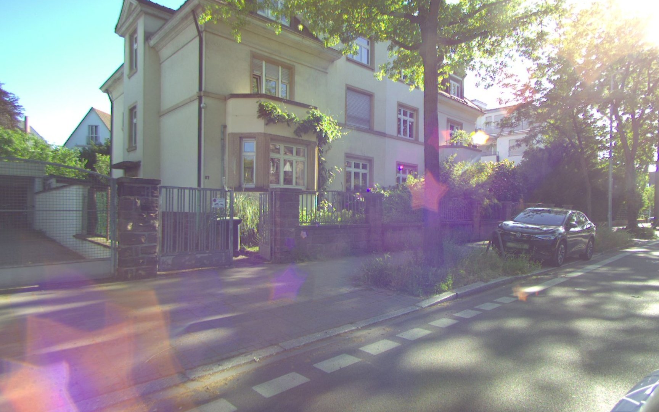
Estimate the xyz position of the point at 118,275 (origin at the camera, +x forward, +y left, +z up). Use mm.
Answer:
(6987, 3904, -1232)

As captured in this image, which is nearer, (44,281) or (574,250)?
(44,281)

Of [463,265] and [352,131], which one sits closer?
[463,265]

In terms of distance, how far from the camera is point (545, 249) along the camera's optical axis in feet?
34.2

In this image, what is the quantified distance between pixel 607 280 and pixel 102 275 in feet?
33.6

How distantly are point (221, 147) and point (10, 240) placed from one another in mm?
7454

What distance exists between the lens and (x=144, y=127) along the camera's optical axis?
52.1 ft

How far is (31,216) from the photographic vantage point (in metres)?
19.1

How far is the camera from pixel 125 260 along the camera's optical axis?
6850 millimetres

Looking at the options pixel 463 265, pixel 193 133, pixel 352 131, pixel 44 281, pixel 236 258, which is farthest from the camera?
pixel 352 131

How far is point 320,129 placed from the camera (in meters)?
14.7

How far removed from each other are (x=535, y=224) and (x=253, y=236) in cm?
861

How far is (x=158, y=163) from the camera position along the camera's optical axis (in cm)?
1623

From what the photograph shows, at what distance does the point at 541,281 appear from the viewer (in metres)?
8.24

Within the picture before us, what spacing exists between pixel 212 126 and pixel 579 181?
83.8 feet

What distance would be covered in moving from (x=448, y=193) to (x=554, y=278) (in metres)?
6.45

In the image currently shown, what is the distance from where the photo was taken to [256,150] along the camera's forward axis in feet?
43.7

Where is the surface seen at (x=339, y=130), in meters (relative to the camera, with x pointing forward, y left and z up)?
(17.61, -0.46, 3.37)

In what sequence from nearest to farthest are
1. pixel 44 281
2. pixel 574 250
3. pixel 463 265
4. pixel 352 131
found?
pixel 44 281, pixel 463 265, pixel 574 250, pixel 352 131

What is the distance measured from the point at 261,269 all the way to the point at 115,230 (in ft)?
9.36

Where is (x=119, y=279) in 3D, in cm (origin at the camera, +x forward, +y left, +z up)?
(685, 381, -127)

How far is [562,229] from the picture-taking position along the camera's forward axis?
1054 centimetres
